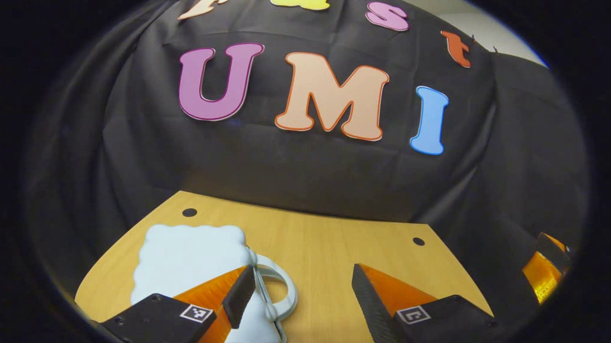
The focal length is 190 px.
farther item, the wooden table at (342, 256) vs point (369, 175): point (369, 175)
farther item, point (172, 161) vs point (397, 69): point (172, 161)
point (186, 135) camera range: 551 mm
